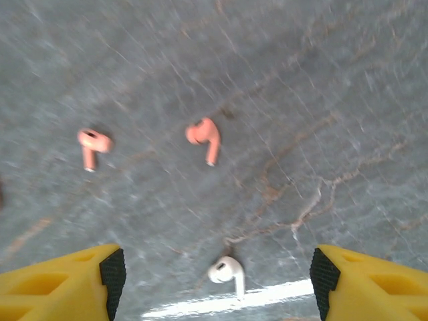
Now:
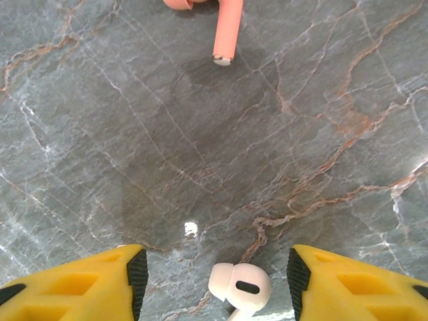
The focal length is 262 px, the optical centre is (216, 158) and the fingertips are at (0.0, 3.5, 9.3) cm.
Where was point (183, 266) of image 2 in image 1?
[188, 262]
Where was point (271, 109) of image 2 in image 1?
[232, 184]
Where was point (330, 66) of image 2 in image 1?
[257, 167]
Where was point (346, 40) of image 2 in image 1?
[263, 157]
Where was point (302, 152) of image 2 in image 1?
[246, 205]
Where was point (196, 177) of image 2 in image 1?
[197, 214]
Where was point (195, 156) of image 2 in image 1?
[198, 203]
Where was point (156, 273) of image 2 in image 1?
[174, 266]
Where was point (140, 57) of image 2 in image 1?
[179, 160]
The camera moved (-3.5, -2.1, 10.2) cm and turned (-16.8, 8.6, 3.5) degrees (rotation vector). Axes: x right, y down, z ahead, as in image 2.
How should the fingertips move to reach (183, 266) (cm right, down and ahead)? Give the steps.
Match in image 1: (188, 262)
Lens distortion: small
With the camera's turn undone = (188, 262) rotated by (16.8, -8.6, -3.5) degrees = (154, 184)
Disparity in y = 184 - 266 = -82 px
Pixels from centre = 184 - 158 = 26 px
Depth = (focal length × move down - pixels from centre × move ahead) / disparity = (262 × (-2.1) - 26 × 10.2) / (-82) = (-550.2 - 265.2) / (-82) = -815.4 / (-82) = 9.9 cm
Right of the camera = (x - centre x) × depth / focal length = (183 - 216) × 9.9 / 262 = -1.2 cm
Down from the camera = (y - centre y) × depth / focal length = (266 - 158) × 9.9 / 262 = 4.1 cm
From the fingertips = (right, down, depth) - fingertips = (-1.2, 4.1, 9.9) - (0.0, 3.5, 9.3) = (-1.2, 0.6, 0.6) cm
Between the fingers? yes
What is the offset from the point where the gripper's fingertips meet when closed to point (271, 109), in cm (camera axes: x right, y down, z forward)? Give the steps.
Match in image 1: (232, 184)
Lens distortion: small
With the camera's turn undone = (232, 184) rotated by (16.8, -8.6, -3.5) degrees = (191, 106)
Disparity in x = 191 - 271 = -80 px
Pixels from centre = 191 - 216 = -25 px
Depth = (focal length × move right - pixels from centre × move ahead) / disparity = (262 × (-3.5) - (-25) × 10.2) / (-80) = (-917 - (-255)) / (-80) = -662 / (-80) = 8.3 cm
Right of the camera = (x - centre x) × depth / focal length = (271 - 216) × 8.3 / 262 = 1.7 cm
Down from the camera = (y - centre y) × depth / focal length = (109 - 158) × 8.3 / 262 = -1.6 cm
From the fingertips = (right, down, depth) - fingertips = (1.7, -1.6, 8.3) - (0.0, 3.5, 9.3) = (1.7, -5.1, -1.0) cm
Between the fingers? no
